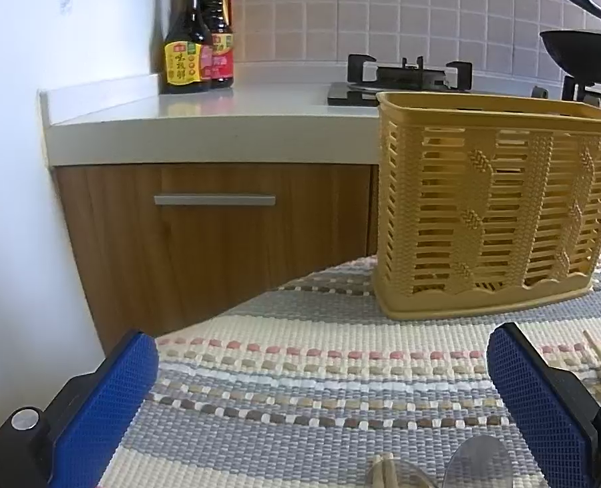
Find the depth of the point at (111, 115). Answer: about 18.0 inches
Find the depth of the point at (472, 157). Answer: about 8.7 inches
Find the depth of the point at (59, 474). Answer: about 2.3 inches
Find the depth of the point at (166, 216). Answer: about 18.8 inches
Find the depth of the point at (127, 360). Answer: about 3.8 inches
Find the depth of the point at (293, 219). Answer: about 18.3 inches
